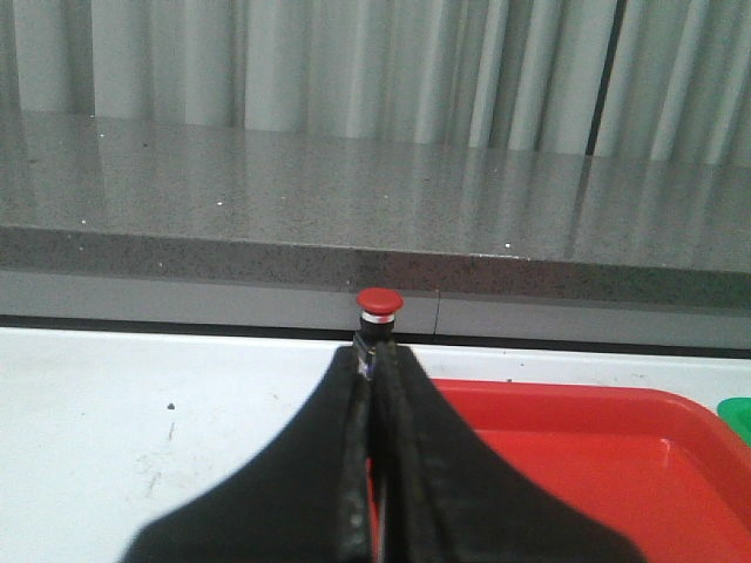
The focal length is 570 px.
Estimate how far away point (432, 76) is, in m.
1.10
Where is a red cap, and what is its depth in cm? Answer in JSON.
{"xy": [377, 299], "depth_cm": 46.3}
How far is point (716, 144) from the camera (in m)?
1.19
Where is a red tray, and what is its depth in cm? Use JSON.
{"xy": [640, 458], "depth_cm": 41.6}
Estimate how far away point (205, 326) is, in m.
0.56
